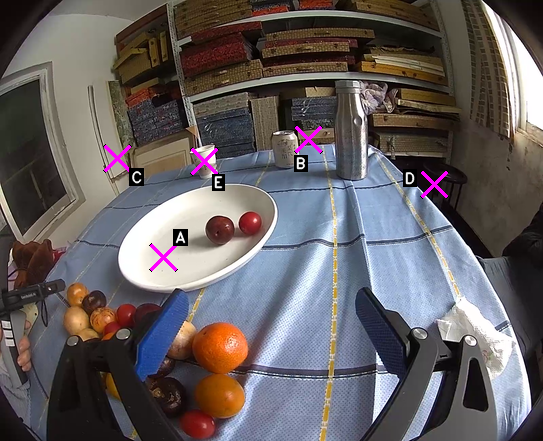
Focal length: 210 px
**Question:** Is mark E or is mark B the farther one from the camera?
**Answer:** Mark B, by depth.

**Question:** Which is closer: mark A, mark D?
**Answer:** Mark A.

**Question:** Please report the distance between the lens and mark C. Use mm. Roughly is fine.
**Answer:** Mark C sits about 1258 millimeters away.

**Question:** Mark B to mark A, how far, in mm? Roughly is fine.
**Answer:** I'd say 1213 millimeters.

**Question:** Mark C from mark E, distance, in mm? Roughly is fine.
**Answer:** It's about 1345 millimeters.

